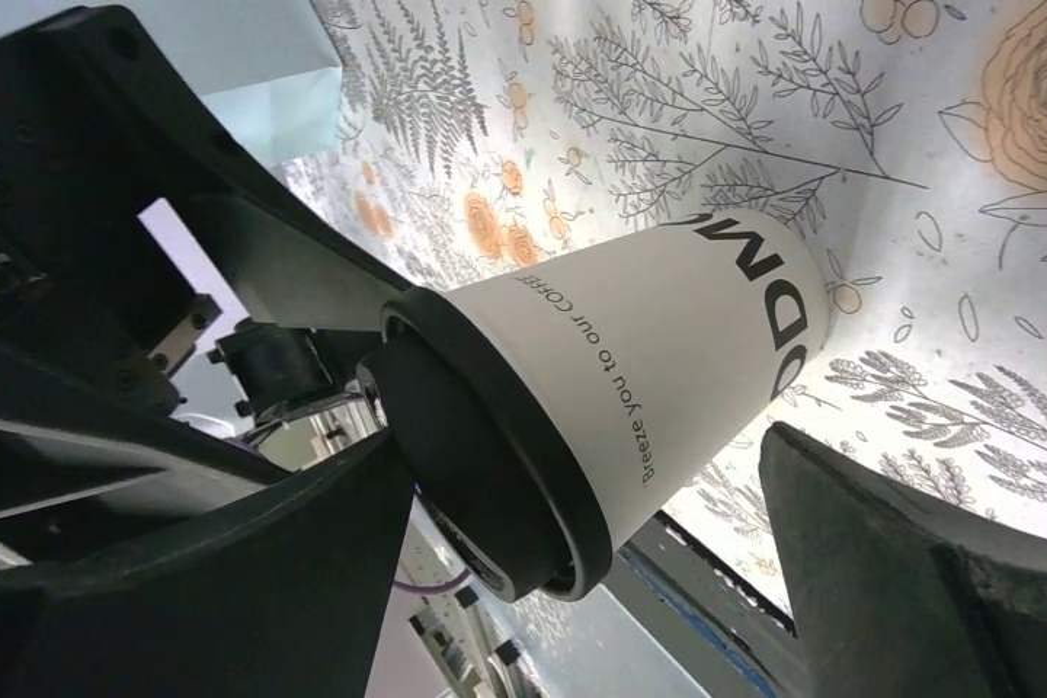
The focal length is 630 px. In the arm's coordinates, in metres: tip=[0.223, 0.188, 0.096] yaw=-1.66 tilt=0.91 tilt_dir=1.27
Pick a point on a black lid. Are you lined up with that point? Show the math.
Black lid: at (514, 508)
Where the gripper would land if it went straight down: (785, 316)
Offset right in the picture: about 0.012 m, after correcting for the viewing angle (in raw pixels, the point is left of the landing spot)
Offset up in the picture: about 0.005 m, after correcting for the viewing angle (in raw pixels, the point is below the landing spot)
Picture right, in the arm's axes = (cos(yaw), sin(yaw)) = (cos(-1.66), sin(-1.66)) = (-0.089, -0.996)
Picture up, in the arm's axes = (-sin(yaw), cos(yaw)) = (0.996, -0.089)
Move = offset right * picture right + offset up * picture up = 0.012 * (-0.089, -0.996) + 0.005 * (0.996, -0.089) = (0.004, -0.012) m
Target = tip + move = (0.223, 0.188) + (0.004, -0.012) = (0.227, 0.176) m
Distance to move = sqrt(0.004^2 + (-0.012)^2) = 0.013 m
Lined up (within 0.02 m)? 0.013 < 0.02, so yes
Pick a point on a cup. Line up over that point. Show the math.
Cup: at (612, 355)
Where the gripper would land if it went straight down: (785, 316)
Offset right in the picture: about 0.000 m
Offset up in the picture: about 0.020 m, after correcting for the viewing angle (in raw pixels, the point is below the landing spot)
Picture right, in the arm's axes = (cos(yaw), sin(yaw)) = (cos(-1.66), sin(-1.66)) = (-0.089, -0.996)
Picture up, in the arm's axes = (-sin(yaw), cos(yaw)) = (0.996, -0.089)
Move = offset right * picture right + offset up * picture up = 0.000 * (-0.089, -0.996) + 0.020 * (0.996, -0.089) = (0.020, -0.002) m
Target = tip + move = (0.223, 0.188) + (0.020, -0.002) = (0.243, 0.186) m
Distance to move = sqrt(0.020^2 + (-0.002)^2) = 0.02010 m
Lined up before the move (within 0.02 m)? 0.02010 >= 0.02, so no
